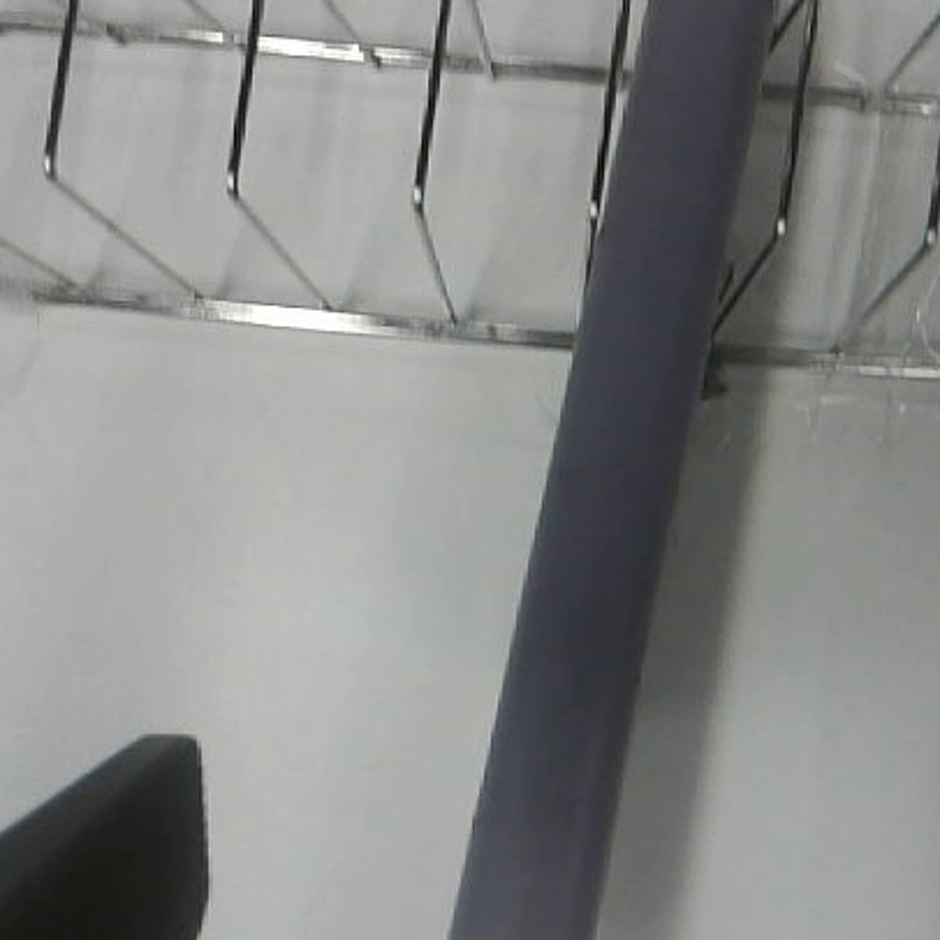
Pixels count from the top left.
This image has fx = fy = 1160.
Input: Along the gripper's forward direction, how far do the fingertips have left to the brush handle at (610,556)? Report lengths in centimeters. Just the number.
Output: 12.0
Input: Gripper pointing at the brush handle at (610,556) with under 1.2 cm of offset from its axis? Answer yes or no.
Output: No
